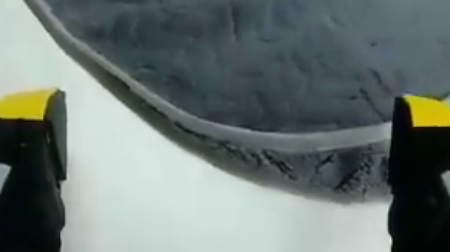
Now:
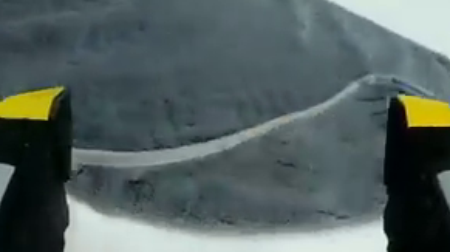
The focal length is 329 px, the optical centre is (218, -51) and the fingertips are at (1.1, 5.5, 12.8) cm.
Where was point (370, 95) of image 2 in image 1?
out of view
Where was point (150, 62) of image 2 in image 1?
[340, 35]
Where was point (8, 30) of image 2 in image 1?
[179, 9]
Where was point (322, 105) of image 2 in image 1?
out of view
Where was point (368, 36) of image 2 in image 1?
out of view
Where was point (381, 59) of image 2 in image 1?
out of view
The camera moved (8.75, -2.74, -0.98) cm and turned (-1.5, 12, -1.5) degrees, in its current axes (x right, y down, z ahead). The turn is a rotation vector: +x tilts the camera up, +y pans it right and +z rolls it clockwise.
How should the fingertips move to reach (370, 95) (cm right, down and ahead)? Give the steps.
Match in image 1: out of view, so can't triangulate
Depth by eye ≈ 23.6 cm
Right of the camera ≈ 12.8 cm
Down from the camera ≈ 12.2 cm
Offset = (right, down, depth) - fingertips = (12.8, 12.2, 23.6) - (1.1, 5.5, 12.8) = (11.7, 6.7, 10.8) cm
Between the fingers? no
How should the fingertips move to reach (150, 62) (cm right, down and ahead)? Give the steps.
Match in image 1: (340, 35)
Lens distortion: too large to triangulate
Depth by eye ≈ 22.2 cm
Right of the camera ≈ -4.8 cm
Down from the camera ≈ 8.1 cm
Offset = (right, down, depth) - fingertips = (-4.8, 8.1, 22.2) - (1.1, 5.5, 12.8) = (-5.9, 2.6, 9.4) cm
Between the fingers? no
